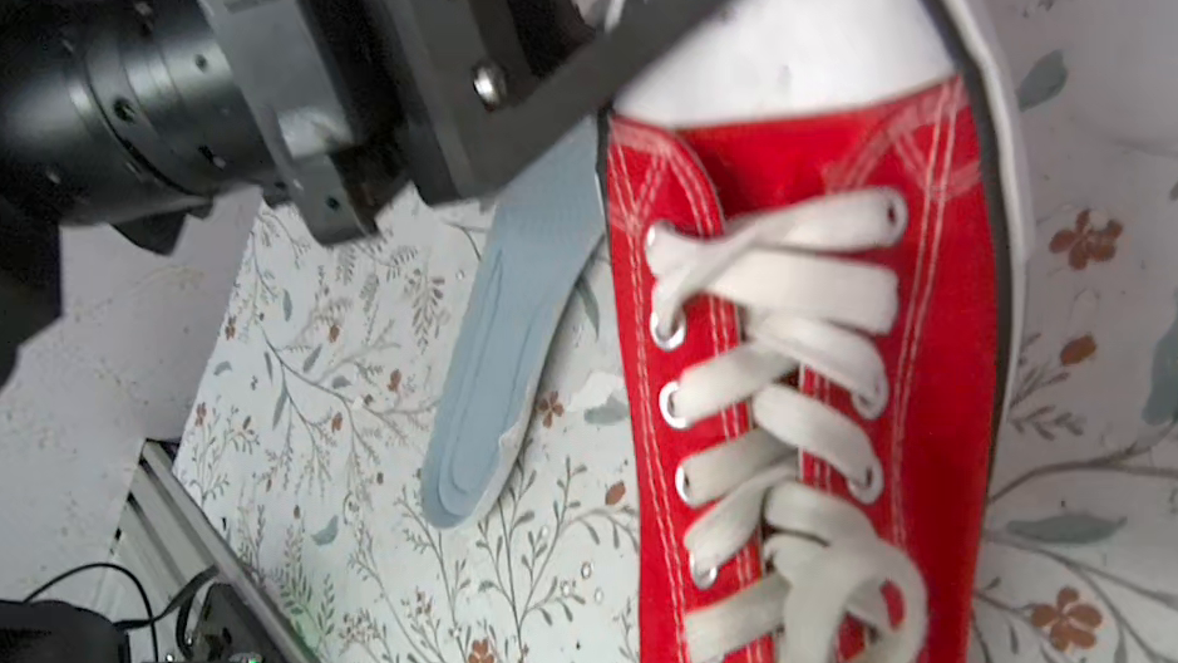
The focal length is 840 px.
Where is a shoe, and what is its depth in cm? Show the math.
Position in the image: (814, 146)
Opposite edges: (636, 474), (992, 453)
Apparent size = sqrt((992 - 636)^2 + (474 - 453)^2) = 357 px
True size ≈ 7.3 cm
Depth = focal length * true size / apparent size = 840 * 7.3 / 357 = 17.2 cm
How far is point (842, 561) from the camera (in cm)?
14.7
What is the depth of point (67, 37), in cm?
19.0
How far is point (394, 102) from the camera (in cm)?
17.0
